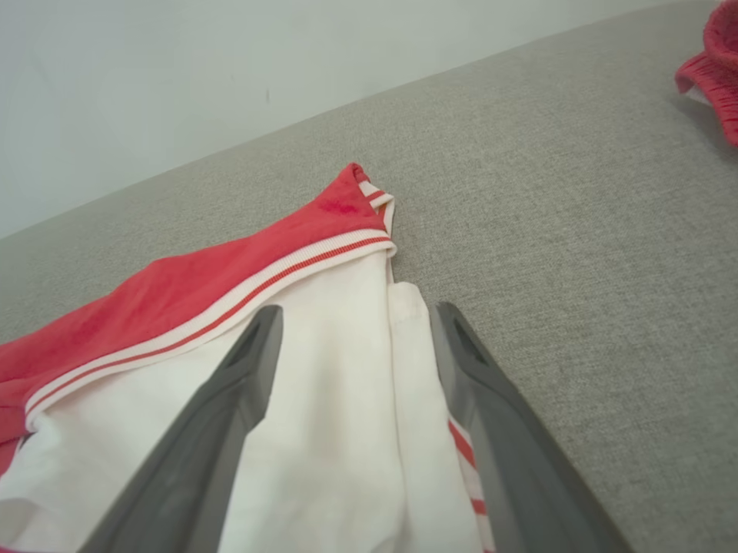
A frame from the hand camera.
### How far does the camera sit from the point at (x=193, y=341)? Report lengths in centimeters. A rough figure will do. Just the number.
16

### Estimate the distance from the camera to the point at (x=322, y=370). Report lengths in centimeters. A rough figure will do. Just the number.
14

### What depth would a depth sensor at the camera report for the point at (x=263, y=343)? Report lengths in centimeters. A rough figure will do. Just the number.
9

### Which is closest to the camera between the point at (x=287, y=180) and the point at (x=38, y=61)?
point at (x=287, y=180)

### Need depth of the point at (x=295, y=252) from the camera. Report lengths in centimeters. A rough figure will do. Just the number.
18

